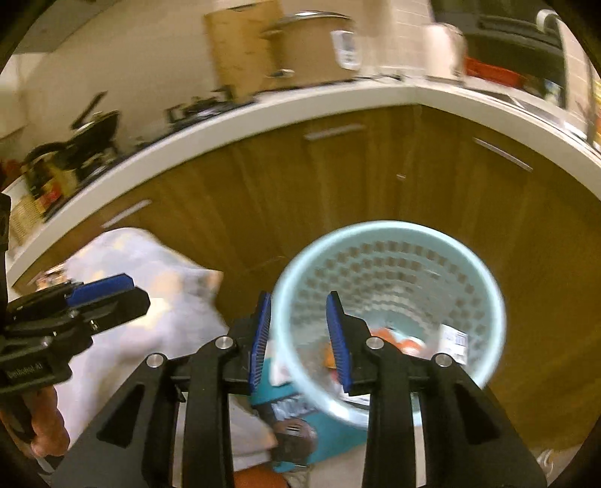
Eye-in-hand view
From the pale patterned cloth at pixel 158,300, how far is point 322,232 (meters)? ~0.476 metres
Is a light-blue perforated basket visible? yes
